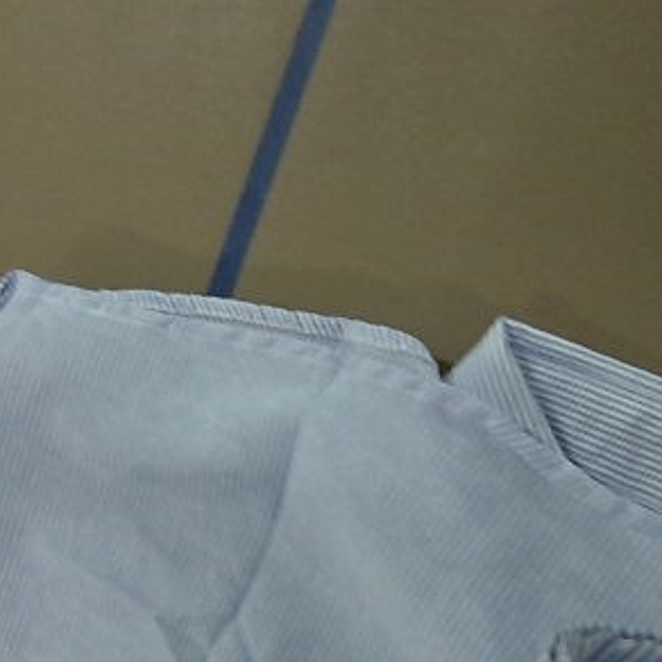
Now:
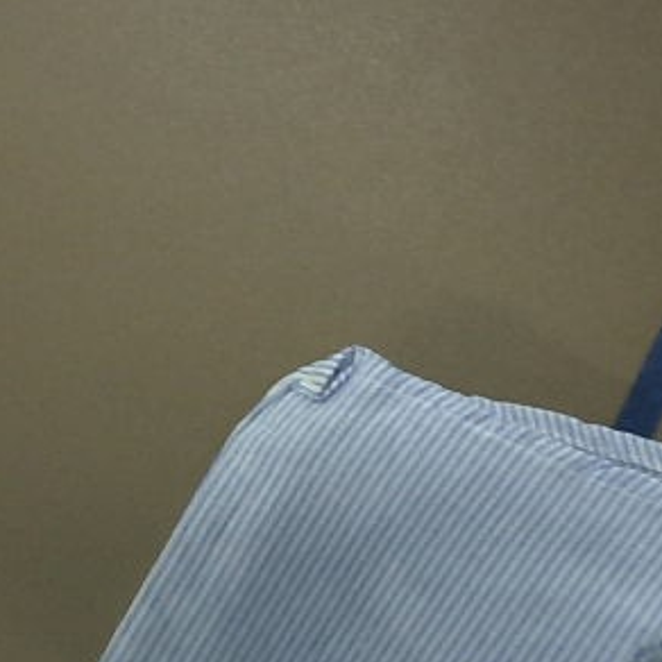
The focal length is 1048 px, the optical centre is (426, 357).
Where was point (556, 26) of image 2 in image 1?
[154, 2]
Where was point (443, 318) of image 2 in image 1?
[97, 224]
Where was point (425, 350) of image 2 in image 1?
[88, 248]
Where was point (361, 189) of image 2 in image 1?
[40, 136]
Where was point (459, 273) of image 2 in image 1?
[105, 191]
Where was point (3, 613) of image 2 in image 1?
out of view
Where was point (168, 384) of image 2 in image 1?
out of view
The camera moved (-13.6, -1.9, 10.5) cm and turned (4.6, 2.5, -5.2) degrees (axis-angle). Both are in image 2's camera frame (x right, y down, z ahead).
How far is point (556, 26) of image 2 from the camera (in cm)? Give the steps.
In image 1: (154, 2)
Lens distortion: small
Corrected for the turn = (154, 2) rotated by (-4.6, -2.5, 5.2) degrees = (141, 65)
Shift in x = 141 - 556 = -415 px
Pixels from centre = 141 - 426 = -285 px
Depth = (focal length * move right - pixels from centre * move ahead) / shift = (1048 * (-13.6) - (-285) * 10.5) / (-415) = (-14252.8 - (-2992.5)) / (-415) = -11260.3 / (-415) = 27.1 cm
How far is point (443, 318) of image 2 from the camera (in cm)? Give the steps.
In image 1: (97, 224)
Lens distortion: small
Corrected for the turn = (97, 224) rotated by (-4.6, -2.5, 5.2) degrees = (59, 276)
Shift in x = 59 - 443 = -384 px
Pixels from centre = 59 - 426 = -367 px
Depth = (focal length * move right - pixels from centre * move ahead) / shift = (1048 * (-13.6) - (-367) * 10.5) / (-384) = (-14252.8 - (-3853.5)) / (-384) = -10399.3 / (-384) = 27.1 cm
